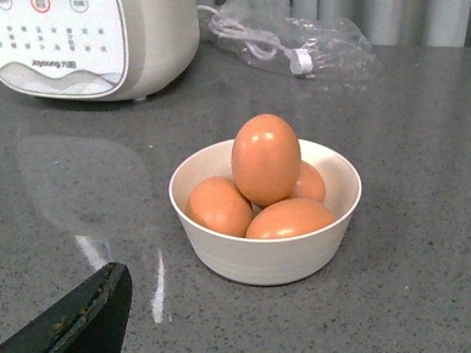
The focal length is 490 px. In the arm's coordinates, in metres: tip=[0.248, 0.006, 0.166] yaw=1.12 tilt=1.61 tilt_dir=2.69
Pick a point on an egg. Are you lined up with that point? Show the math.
Egg: at (266, 148)
Spot straight below the gripper: below the picture
Gap right in the picture ≈ -0.016 m
Gap up in the picture ≈ 0.177 m
Picture right, in the arm's axes = (cos(yaw), sin(yaw)) = (cos(1.12), sin(1.12)) = (0.436, 0.900)
Picture up, in the arm's axes = (-sin(yaw), cos(yaw)) = (-0.900, 0.436)
Move = gap right · picture right + gap up · picture up = -0.016 · (0.436, 0.900) + 0.177 · (-0.900, 0.436) = (-0.166, 0.063) m
Goal = tip + move = (0.248, 0.006) + (-0.166, 0.063) = (0.082, 0.069) m
Length of the move = √((-0.166)² + 0.063²) = 0.178 m
Lined up (within 0.02 m)? 0.178 ≥ 0.02, so no
